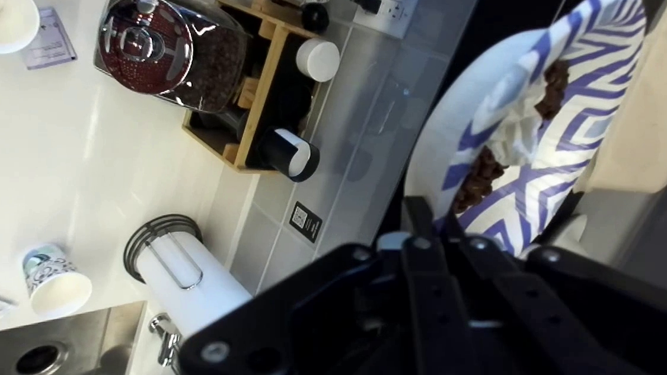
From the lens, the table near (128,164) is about 32 in away.
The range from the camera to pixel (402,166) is 27 in.
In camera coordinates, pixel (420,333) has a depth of 3 in.
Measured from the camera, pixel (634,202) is 18 in away.
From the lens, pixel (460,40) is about 24 in away.
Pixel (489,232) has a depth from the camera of 9 in.
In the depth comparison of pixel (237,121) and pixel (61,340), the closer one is pixel (237,121).
